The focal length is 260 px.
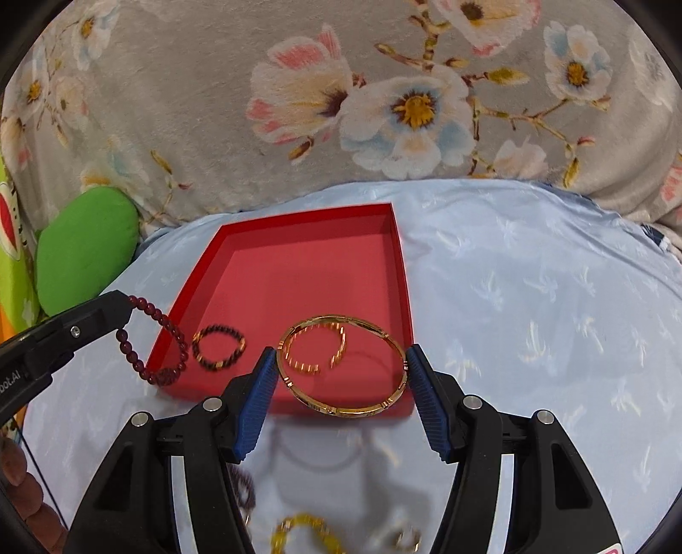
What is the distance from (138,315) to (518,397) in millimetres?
475

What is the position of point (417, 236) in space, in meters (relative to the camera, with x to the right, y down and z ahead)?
(0.095, -0.063, 0.320)

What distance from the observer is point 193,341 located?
10.27 inches

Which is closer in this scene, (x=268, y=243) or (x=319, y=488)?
(x=319, y=488)

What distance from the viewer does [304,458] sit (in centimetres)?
16.7

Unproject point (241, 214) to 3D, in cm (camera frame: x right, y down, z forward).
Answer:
(-19.5, -13.7, 46.8)

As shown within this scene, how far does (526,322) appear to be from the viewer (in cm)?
21.8

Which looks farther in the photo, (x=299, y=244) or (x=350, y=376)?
(x=299, y=244)

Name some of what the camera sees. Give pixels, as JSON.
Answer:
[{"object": "green cushion", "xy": [85, 252]}, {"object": "small open gold bracelet", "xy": [318, 347]}, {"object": "dark red bead bracelet", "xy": [156, 341]}, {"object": "red tray", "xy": [399, 281]}, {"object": "large gold bangle", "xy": [341, 367]}, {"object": "dark beaded bracelet", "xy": [218, 346]}]

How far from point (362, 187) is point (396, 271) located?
0.610ft

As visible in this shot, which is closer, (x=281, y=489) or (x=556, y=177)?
(x=281, y=489)

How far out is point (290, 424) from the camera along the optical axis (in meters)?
0.189

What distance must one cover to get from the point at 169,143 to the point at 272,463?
52.1 cm

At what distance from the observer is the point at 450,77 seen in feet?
0.877

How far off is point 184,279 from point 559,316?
48.7 cm

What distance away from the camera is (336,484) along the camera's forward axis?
0.150 m

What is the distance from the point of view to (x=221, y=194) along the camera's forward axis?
0.467m

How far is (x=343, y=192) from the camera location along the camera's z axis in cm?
40.9
